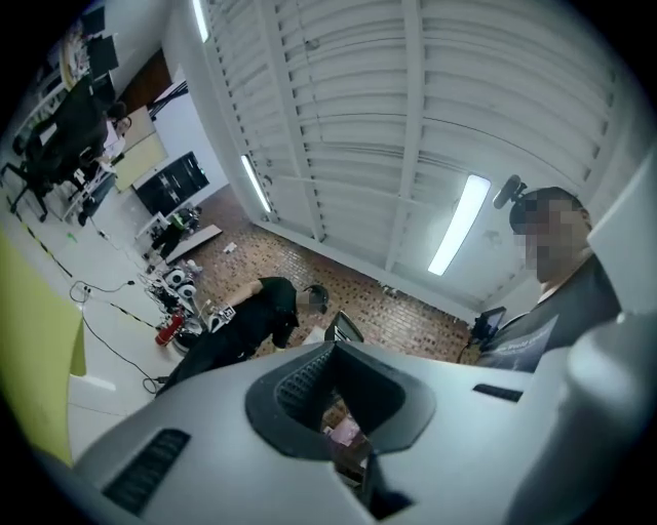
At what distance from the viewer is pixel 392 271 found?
8.243ft

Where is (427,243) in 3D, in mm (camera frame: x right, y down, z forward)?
(1296, -279, 1918)

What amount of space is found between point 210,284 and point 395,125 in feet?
13.333

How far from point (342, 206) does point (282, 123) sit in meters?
1.458

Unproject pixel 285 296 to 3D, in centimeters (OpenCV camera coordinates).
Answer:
(-32.6, 23.1, 104.5)

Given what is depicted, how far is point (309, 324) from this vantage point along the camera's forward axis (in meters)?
2.131

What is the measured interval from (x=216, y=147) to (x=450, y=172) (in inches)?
161.97

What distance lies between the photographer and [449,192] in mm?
1296

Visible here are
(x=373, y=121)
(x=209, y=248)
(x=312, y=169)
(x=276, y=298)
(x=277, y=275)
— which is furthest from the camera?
(x=209, y=248)

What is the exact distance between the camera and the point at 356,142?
1480 millimetres

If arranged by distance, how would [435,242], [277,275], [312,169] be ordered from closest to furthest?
[435,242] < [312,169] < [277,275]

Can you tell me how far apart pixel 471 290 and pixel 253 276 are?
12.526ft

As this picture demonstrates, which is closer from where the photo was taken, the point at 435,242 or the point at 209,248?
the point at 435,242

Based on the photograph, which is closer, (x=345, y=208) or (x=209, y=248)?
(x=345, y=208)

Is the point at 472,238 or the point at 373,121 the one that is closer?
the point at 373,121

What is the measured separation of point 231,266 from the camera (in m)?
3.093

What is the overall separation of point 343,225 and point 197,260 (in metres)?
3.924

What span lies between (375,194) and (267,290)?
5.563ft

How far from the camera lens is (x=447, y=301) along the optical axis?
2028mm

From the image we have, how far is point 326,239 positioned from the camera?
321.2 centimetres

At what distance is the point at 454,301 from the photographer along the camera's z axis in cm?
200.2

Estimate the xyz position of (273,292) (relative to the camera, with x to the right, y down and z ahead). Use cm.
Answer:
(-40.6, 20.0, 102.0)

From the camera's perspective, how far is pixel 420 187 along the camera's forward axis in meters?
1.456
